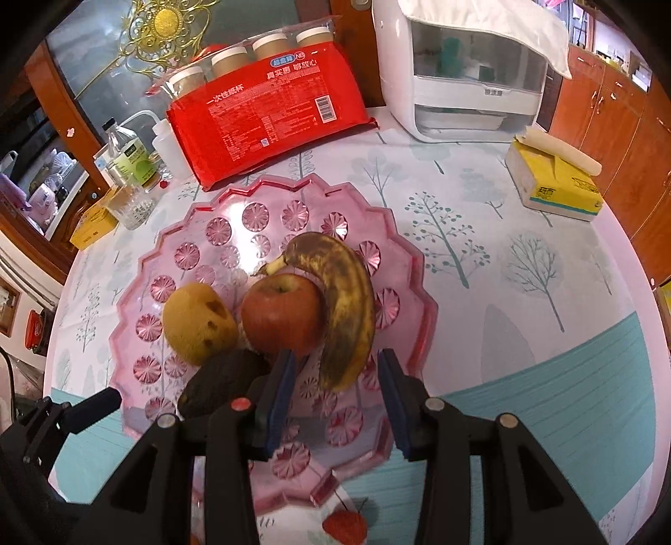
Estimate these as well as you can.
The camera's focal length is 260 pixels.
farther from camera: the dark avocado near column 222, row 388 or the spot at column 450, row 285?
The spot at column 450, row 285.
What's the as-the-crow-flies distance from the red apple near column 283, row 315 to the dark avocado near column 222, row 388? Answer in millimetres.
64 millimetres.
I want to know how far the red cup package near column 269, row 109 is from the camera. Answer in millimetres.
280 millimetres.
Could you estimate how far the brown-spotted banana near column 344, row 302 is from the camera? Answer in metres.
0.162 metres.
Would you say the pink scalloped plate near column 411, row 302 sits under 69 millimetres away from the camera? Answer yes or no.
No.
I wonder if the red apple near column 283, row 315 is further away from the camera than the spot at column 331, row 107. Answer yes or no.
No.
